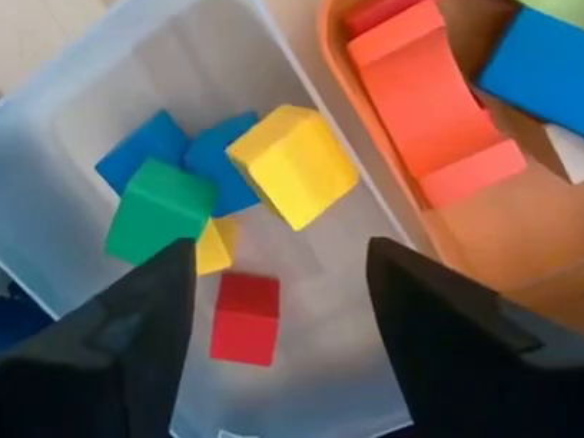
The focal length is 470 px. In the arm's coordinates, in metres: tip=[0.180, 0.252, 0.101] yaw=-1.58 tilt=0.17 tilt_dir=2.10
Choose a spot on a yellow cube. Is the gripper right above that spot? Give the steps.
Yellow cube: pixel (292, 168)
Where the gripper would land: (299, 178)
Error right in the picture ≈ -0.003 m
Error up in the picture ≈ 0.003 m
Picture right, in the arm's axes = (cos(yaw), sin(yaw)) = (cos(-1.58), sin(-1.58)) = (-0.009, -1.000)
Picture up, in the arm's axes = (-sin(yaw), cos(yaw)) = (1.000, -0.009)
Move = error right × picture right + error up × picture up = -0.003 × (-0.009, -1.000) + 0.003 × (1.000, -0.009) = (0.003, 0.003) m
Goal = tip + move = (0.180, 0.252) + (0.003, 0.003) = (0.183, 0.255) m
Distance to move = √(0.003² + 0.003²) = 0.004 m
Lined up (within 0.02 m)? 0.004 < 0.02, so yes
